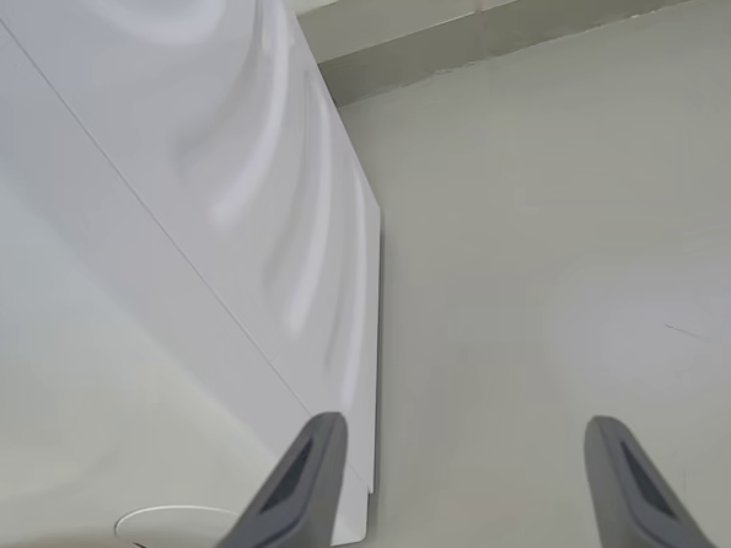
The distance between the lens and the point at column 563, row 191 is 658mm.
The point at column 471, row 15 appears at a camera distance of 875mm.
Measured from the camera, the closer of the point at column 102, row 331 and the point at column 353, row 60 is the point at column 102, row 331.
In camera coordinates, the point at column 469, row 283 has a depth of 615mm.
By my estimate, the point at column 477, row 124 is 814mm from the camera.
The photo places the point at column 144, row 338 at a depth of 288mm.
